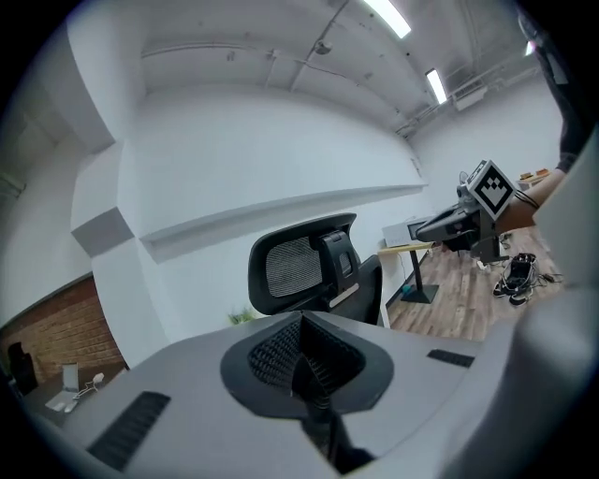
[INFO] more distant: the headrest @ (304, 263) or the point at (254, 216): point at (254, 216)
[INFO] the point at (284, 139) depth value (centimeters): 116
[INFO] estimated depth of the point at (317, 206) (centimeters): 134
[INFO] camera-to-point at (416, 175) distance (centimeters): 273
